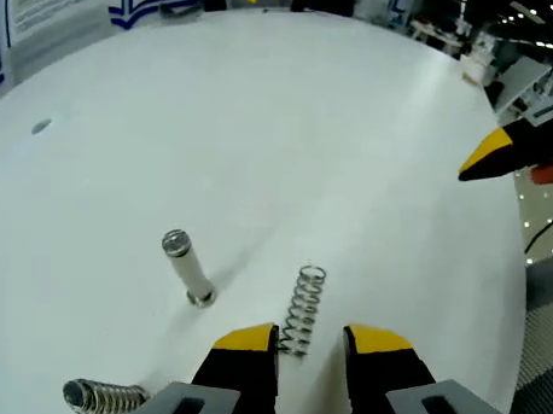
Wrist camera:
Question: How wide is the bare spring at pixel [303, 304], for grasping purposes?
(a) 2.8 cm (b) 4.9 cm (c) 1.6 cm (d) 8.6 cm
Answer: c

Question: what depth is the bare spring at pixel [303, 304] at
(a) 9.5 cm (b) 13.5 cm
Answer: b

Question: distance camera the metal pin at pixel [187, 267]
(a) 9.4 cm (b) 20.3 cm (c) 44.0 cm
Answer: a

